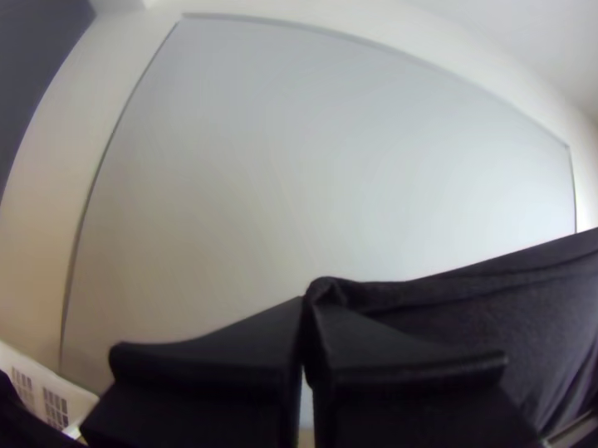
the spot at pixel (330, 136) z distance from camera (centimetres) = 80.8
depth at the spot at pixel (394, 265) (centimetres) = 75.1
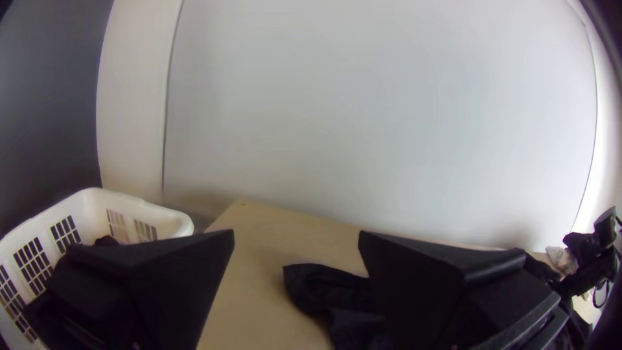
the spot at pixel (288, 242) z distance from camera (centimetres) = 38.2
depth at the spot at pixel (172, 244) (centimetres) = 6.5
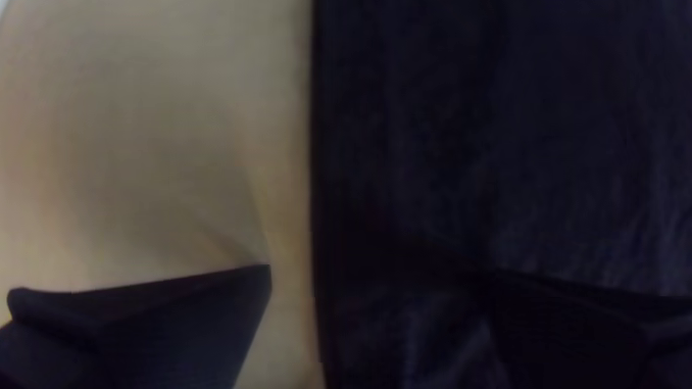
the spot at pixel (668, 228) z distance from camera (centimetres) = 10.3
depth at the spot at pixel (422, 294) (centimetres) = 10.1
